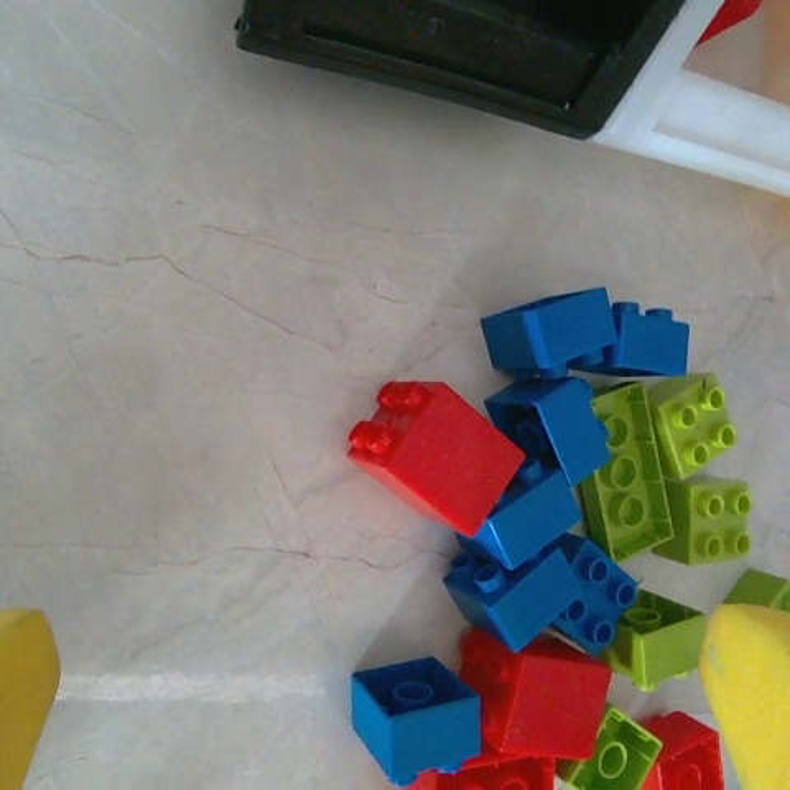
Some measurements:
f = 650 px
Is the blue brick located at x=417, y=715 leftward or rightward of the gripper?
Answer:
To bring the tool in line with the blue brick located at x=417, y=715, nudge it right.
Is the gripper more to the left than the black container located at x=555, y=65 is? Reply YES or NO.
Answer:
YES
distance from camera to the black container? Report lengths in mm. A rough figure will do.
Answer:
Measured from the camera, the black container is 196 millimeters away.
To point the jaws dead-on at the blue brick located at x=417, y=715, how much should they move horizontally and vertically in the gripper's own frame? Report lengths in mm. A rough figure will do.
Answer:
To line the gripper up with the blue brick located at x=417, y=715 in its own frame, it should move 13 millimeters to the right and 95 millimeters down.
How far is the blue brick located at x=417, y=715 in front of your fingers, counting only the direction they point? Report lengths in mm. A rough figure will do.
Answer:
Moving straight along its axis, the tool tip reaches the level of the blue brick located at x=417, y=715 after 61 millimeters.
